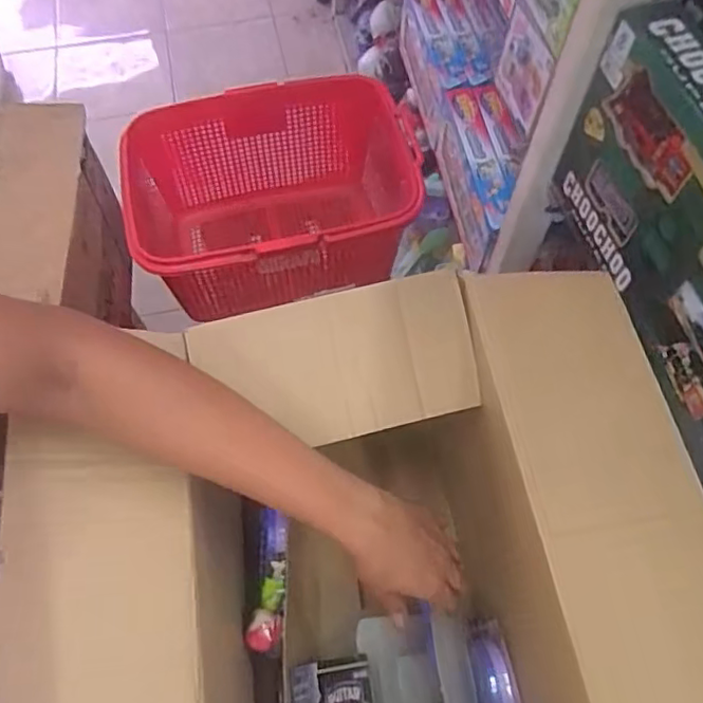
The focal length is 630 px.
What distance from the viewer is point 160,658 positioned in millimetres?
458

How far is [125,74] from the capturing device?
2248 mm

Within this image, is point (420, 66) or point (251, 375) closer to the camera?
point (251, 375)

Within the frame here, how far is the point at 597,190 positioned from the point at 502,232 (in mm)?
230

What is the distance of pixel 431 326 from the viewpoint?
0.583 meters

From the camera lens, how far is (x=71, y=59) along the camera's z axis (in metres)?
2.172

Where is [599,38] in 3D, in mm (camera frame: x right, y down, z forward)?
(255, -323, 639)

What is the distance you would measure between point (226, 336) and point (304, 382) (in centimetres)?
8.3

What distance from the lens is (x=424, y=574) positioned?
556 millimetres

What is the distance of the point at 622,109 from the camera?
0.648m

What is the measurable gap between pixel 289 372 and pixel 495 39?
33.50 inches

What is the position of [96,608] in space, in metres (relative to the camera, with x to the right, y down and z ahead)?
(-0.182, 0.183, 0.452)

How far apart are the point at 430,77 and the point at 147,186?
0.615m

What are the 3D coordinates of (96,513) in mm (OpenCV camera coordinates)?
(-191, 120, 471)

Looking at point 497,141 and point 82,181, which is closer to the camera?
point 82,181

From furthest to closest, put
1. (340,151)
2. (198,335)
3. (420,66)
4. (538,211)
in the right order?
(420,66), (340,151), (538,211), (198,335)

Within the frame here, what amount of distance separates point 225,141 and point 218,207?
0.128 meters

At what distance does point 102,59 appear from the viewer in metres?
2.171

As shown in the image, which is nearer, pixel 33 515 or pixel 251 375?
pixel 33 515

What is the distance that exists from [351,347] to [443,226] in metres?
0.872

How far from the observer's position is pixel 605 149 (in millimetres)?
696

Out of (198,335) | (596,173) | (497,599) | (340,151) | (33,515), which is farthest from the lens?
(340,151)

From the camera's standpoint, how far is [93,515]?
1.541 ft
